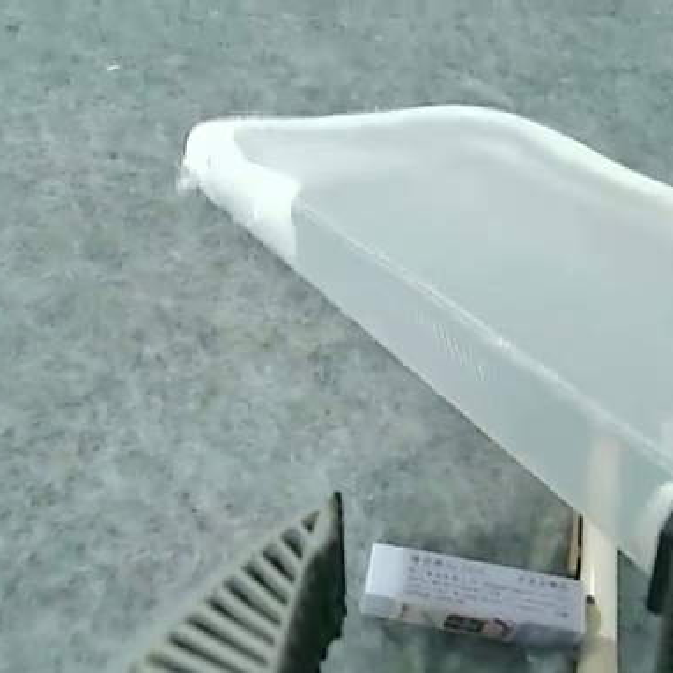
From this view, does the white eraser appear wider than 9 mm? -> yes
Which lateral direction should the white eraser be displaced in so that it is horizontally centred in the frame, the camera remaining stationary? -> left
